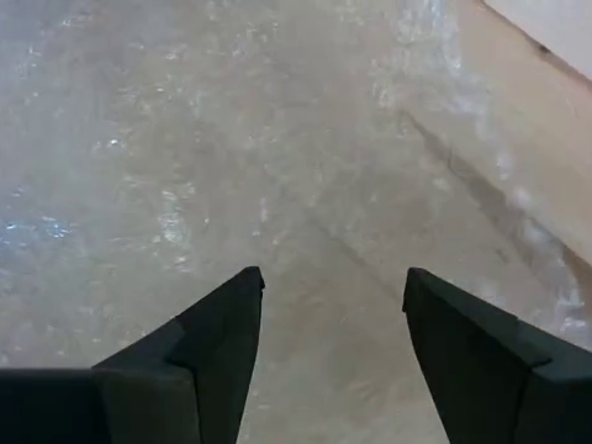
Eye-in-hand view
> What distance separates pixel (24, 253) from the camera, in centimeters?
~14.8 centimeters.
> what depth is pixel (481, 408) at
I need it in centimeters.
~7.0 centimeters.
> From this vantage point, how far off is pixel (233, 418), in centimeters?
~8.0 centimeters.
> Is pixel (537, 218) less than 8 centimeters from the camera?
No.
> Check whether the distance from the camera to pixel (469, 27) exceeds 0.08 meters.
Yes.
